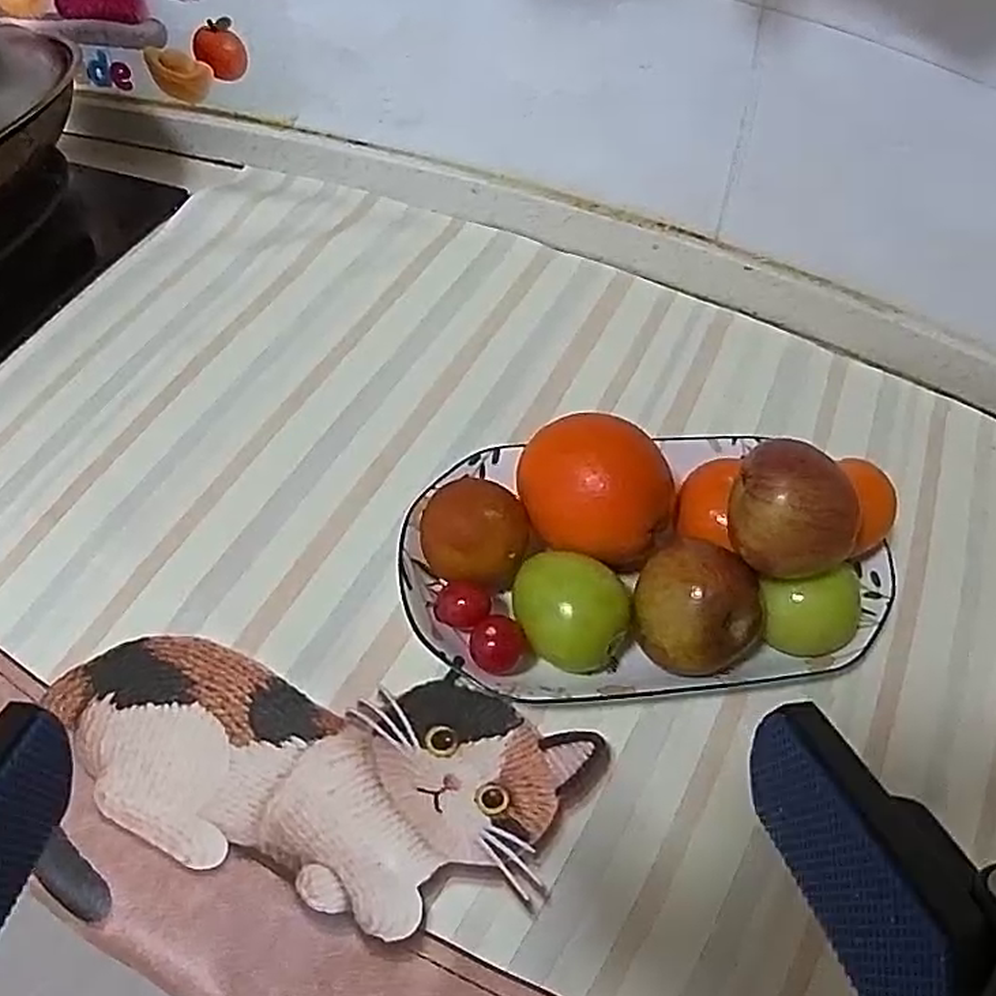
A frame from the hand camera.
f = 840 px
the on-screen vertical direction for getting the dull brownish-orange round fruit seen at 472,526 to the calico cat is down
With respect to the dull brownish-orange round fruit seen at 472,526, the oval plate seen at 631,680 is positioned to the right in the frame.
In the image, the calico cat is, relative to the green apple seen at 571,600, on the left.
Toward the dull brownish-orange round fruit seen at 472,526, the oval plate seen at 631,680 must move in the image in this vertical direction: up.
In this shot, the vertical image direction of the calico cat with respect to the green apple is down.
